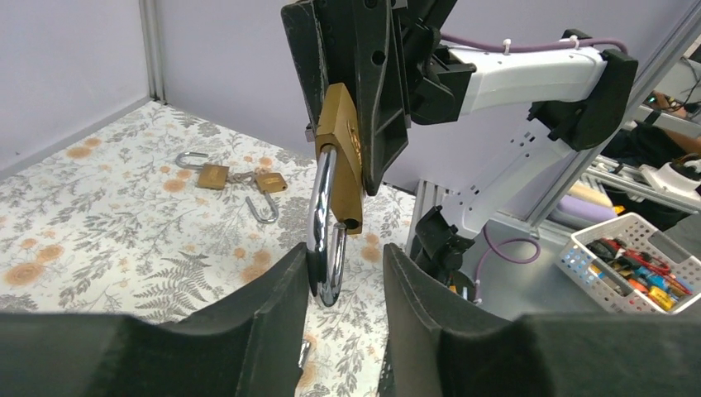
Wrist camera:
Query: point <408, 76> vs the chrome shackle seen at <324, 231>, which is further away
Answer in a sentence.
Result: Comparing the chrome shackle seen at <324, 231> and point <408, 76>, the more distant object is point <408, 76>.
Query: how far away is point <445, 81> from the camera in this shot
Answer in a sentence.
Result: The scene depth at point <445, 81> is 33.5 centimeters.
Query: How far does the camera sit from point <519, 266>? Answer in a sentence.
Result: In camera coordinates, point <519, 266> has a depth of 76.0 centimeters.
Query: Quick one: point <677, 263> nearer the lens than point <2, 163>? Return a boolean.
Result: false
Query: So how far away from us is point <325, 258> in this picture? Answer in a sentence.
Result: Judging by eye, point <325, 258> is 13.7 centimeters from the camera.
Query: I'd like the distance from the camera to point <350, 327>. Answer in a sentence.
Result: The depth of point <350, 327> is 55.7 centimeters.
